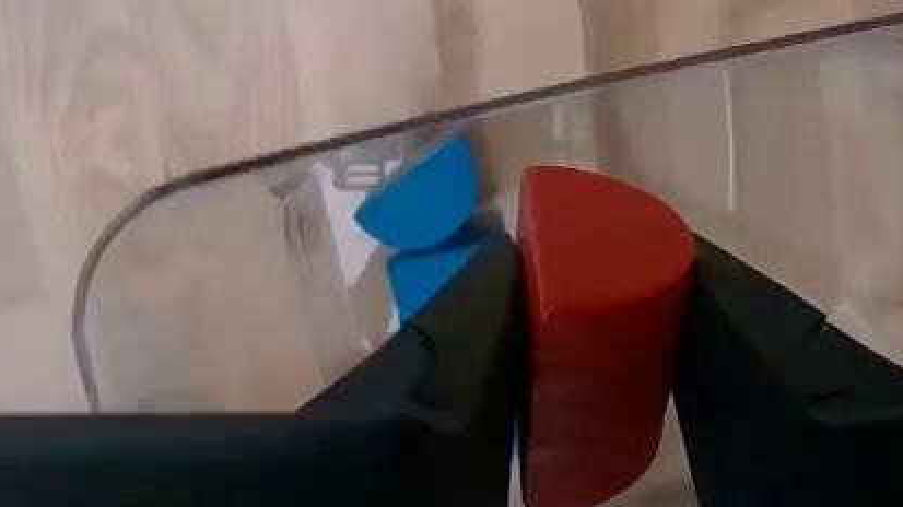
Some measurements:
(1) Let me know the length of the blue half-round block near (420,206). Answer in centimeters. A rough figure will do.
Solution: 4 centimeters.
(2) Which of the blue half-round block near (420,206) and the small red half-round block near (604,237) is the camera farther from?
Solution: The blue half-round block.
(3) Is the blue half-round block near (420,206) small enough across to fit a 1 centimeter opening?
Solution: Nope.
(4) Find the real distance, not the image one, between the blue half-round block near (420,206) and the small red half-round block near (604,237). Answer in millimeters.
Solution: 122 millimeters.
